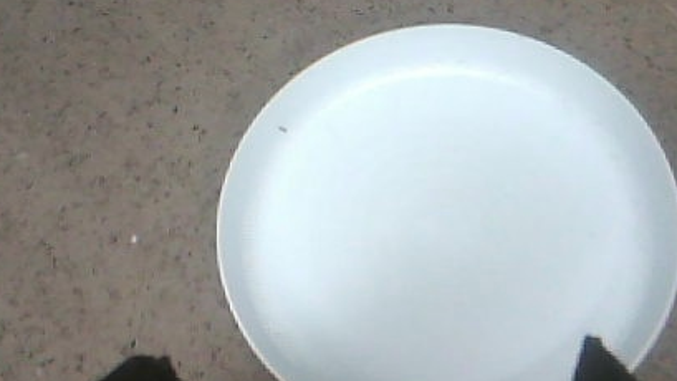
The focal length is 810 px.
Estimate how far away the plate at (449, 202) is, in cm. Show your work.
True span ~ 18.0 cm
Edges: (272, 371), (623, 97)
Span in the image = sqrt((623 - 272)**2 + (371 - 97)**2) = 445 px
Depth = focal length * true span / span in the image = 810 * 18.0 / 445 = 32.8 cm
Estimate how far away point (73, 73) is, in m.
0.378
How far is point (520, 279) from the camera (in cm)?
32.6
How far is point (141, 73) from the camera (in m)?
0.376
